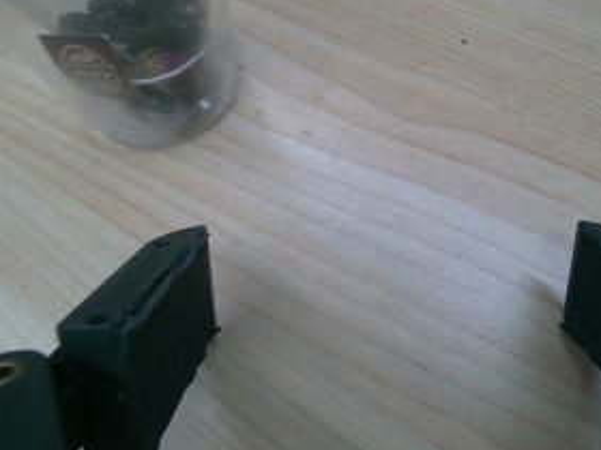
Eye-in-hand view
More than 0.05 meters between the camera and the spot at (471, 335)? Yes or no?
Yes.
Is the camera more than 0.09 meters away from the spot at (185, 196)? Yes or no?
Yes.
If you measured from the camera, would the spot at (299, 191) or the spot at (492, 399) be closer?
Should be the spot at (492, 399).
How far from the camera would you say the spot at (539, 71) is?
I'd say 0.130 meters.
